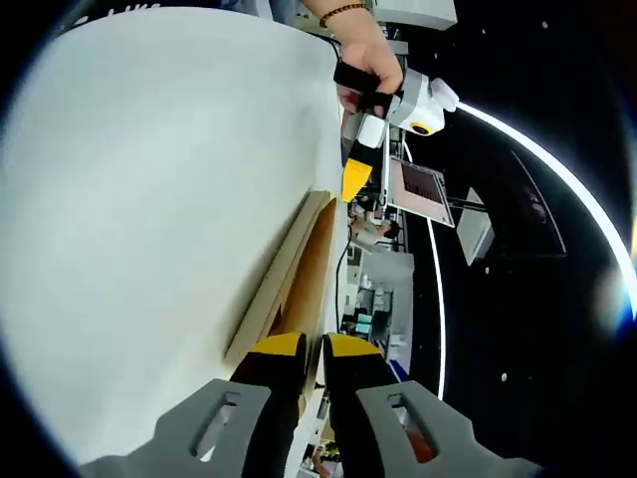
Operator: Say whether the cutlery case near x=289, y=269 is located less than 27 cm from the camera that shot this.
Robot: yep
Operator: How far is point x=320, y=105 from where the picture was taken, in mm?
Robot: 268 mm
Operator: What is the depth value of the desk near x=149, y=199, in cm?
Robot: 6.4 cm
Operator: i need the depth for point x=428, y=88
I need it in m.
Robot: 0.166 m
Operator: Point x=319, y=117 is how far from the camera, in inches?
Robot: 10.8 in
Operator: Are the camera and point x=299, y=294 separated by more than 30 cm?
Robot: nope
